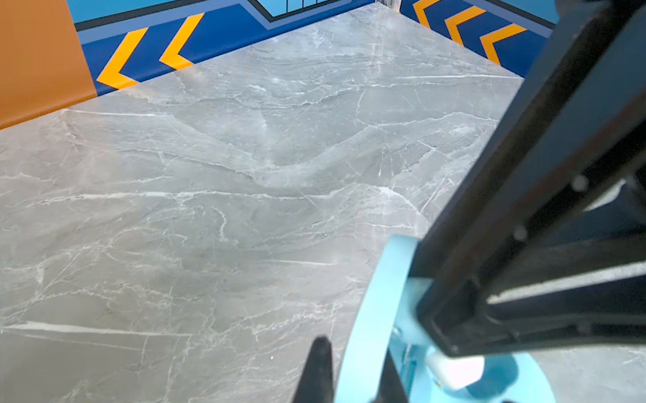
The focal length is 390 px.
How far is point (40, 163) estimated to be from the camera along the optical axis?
0.421m

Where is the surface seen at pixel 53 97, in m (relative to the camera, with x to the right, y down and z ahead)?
(-0.329, -0.123, 0.488)

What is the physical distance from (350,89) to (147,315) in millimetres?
367

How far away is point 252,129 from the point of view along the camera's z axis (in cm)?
48.0

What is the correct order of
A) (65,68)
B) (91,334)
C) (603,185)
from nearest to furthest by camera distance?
1. (603,185)
2. (91,334)
3. (65,68)

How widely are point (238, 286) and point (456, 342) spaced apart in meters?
0.280

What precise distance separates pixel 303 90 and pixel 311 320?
0.312 metres

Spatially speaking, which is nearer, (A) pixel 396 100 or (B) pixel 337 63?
(A) pixel 396 100

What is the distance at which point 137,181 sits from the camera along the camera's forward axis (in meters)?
0.417

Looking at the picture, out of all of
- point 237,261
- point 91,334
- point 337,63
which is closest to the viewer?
point 91,334

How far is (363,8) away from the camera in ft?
2.387

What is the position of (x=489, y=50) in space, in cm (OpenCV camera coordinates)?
(32.6, -27.6, 70.2)

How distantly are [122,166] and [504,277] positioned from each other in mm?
428

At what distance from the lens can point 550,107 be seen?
87 mm

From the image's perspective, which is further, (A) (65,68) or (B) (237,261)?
(A) (65,68)

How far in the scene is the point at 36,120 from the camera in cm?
45.8

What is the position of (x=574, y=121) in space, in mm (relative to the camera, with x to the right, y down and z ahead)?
(49, -14, 70)

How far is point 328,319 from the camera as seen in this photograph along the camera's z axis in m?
0.343

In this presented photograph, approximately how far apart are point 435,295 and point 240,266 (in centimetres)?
29.2

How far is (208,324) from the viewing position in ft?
1.095

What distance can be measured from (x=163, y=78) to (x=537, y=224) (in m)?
0.548

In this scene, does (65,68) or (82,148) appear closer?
(82,148)

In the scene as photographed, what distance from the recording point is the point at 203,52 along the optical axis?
59.0cm
